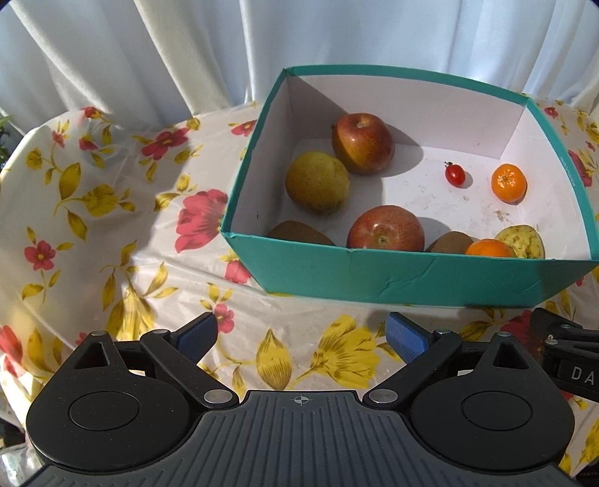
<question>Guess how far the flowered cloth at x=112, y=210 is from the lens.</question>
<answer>324 mm</answer>
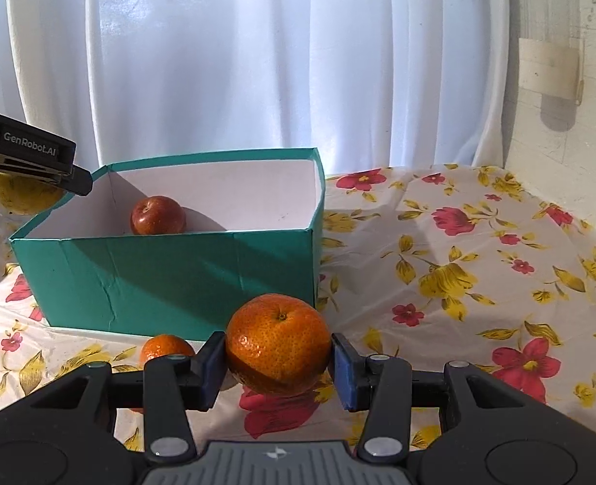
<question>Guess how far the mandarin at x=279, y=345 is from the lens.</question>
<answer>117 mm</answer>
